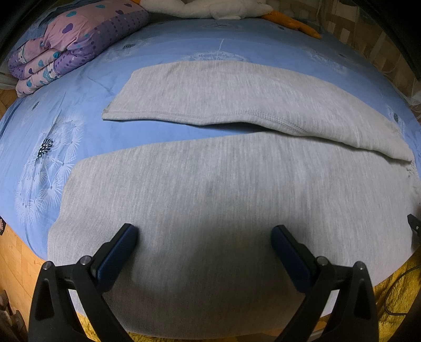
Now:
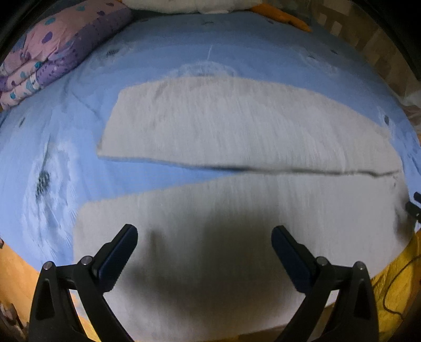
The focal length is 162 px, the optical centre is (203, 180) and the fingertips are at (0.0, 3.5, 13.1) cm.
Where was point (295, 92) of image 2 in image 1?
[304, 78]
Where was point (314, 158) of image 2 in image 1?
[326, 123]
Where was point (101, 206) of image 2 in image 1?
[96, 161]
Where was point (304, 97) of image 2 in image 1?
[313, 82]
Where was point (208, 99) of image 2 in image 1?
[218, 77]
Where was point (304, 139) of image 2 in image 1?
[315, 108]
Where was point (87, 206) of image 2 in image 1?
[82, 163]
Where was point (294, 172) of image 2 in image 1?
[308, 138]
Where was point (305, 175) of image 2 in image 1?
[319, 143]
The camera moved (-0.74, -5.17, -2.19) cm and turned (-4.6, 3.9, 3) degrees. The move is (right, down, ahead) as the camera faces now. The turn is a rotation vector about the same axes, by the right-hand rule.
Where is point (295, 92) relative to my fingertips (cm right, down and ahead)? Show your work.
Same point in image 1: (304, 78)
Lens distortion: too large to triangulate
Depth: about 21.0 cm
Right of the camera: about 15.4 cm
Down from the camera: about -14.6 cm
Offset = (right, down, depth) - fingertips = (15.4, -14.6, 21.0) - (0.0, 3.5, 13.1) = (15.4, -18.1, 7.9) cm
Between the fingers? no
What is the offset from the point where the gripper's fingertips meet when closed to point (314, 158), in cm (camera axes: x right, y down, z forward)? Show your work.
Same point in image 1: (326, 123)
Lens distortion: too large to triangulate
Depth: about 15.0 cm
Right of the camera: about 12.5 cm
Down from the camera: about -2.5 cm
Offset = (right, down, depth) - fingertips = (12.5, -2.5, 15.0) - (0.0, 3.5, 13.1) = (12.5, -6.0, 1.9) cm
Between the fingers? no
